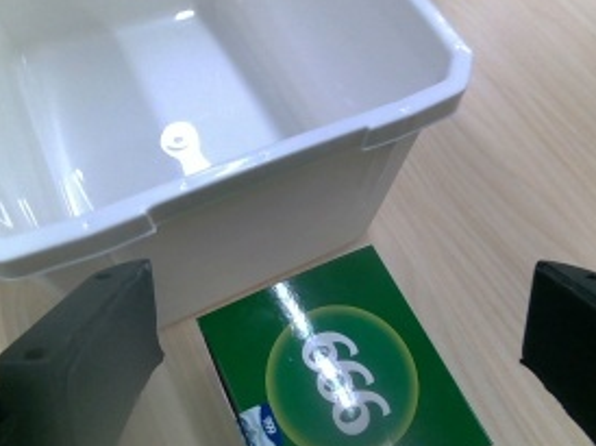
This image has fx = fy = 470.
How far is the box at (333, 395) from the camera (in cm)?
16.9
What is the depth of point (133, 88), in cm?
31.0
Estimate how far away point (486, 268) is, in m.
0.277
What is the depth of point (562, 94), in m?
0.342
